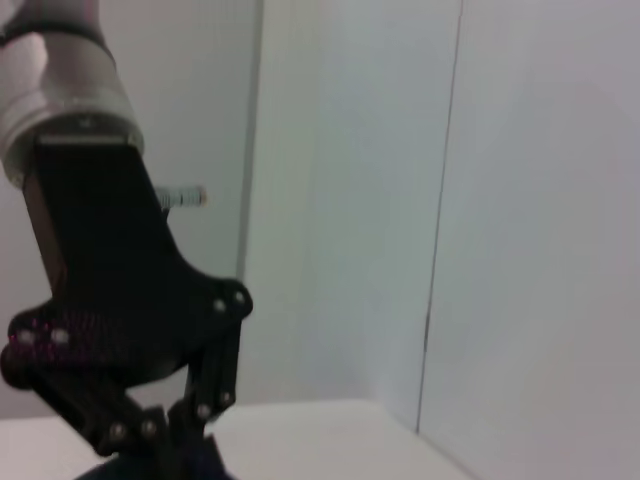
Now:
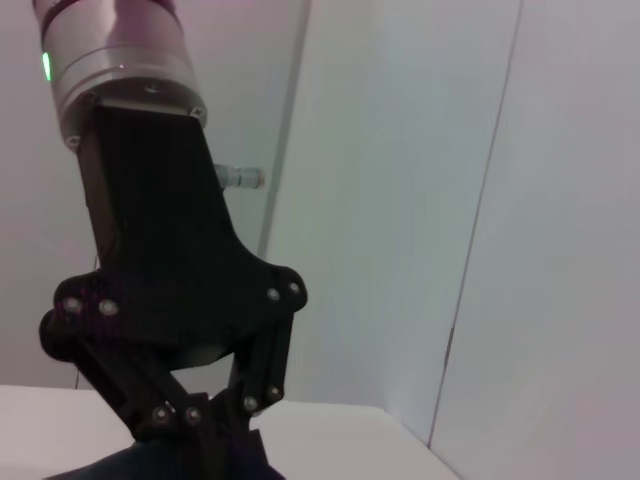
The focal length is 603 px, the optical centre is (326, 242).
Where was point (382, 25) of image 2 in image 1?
[333, 25]
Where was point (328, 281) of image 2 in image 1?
[306, 281]
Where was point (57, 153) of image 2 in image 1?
hidden
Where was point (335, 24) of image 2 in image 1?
[289, 27]
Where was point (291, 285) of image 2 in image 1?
[236, 295]
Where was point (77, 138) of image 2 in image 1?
[21, 176]
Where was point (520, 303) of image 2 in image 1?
[487, 285]
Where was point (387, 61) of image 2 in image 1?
[341, 60]
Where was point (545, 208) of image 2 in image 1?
[501, 191]
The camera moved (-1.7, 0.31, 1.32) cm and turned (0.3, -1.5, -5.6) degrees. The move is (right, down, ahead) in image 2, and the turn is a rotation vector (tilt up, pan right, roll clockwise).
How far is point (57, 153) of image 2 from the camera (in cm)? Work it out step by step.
Same point in image 1: hidden, so can't triangulate
Depth by eye ≈ 134.0 cm
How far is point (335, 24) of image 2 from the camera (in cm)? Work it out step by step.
Same point in image 1: (289, 27)
Lens distortion: small
Without the rotation = (289, 27) rotated by (-0.3, 1.5, 5.6) degrees = (326, 29)
Parallax in x = 326 - 335 = -9 px, too small to triangulate
Depth by eye ≈ 118.0 cm
